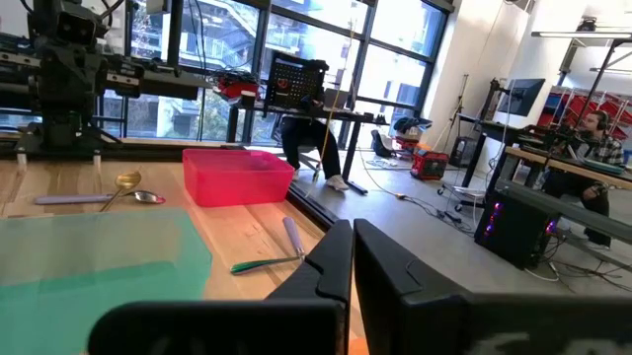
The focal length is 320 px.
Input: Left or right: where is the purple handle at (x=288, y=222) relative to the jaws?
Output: left
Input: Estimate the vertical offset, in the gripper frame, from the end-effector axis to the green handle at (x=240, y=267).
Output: down by 19.2 cm
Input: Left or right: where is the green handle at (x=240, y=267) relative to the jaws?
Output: left
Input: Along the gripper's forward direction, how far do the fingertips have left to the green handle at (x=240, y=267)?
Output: 24.0 cm
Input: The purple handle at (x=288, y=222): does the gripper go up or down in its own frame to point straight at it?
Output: down
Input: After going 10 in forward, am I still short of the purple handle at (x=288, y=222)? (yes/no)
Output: yes
